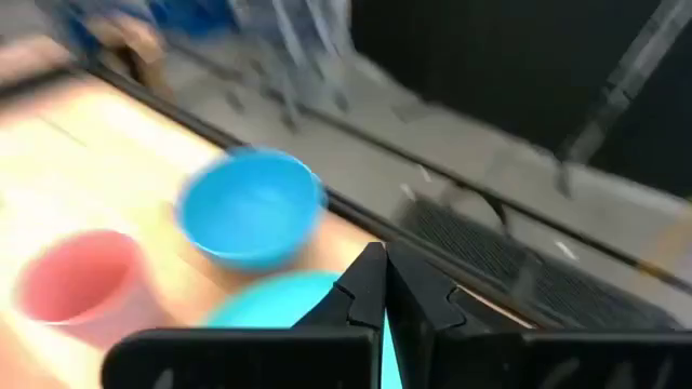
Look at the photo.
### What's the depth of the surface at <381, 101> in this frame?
Somewhere near 205 centimeters.

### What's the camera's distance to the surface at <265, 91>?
About 201 centimeters.

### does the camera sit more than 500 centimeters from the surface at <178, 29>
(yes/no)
No.

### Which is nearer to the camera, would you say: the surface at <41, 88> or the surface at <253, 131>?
That's the surface at <41, 88>.

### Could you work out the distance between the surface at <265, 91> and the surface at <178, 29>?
Around 96 centimeters, point to point.

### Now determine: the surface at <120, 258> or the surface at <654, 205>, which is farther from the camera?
The surface at <654, 205> is deeper.

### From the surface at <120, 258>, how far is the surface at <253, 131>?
My estimate is 156 centimeters.

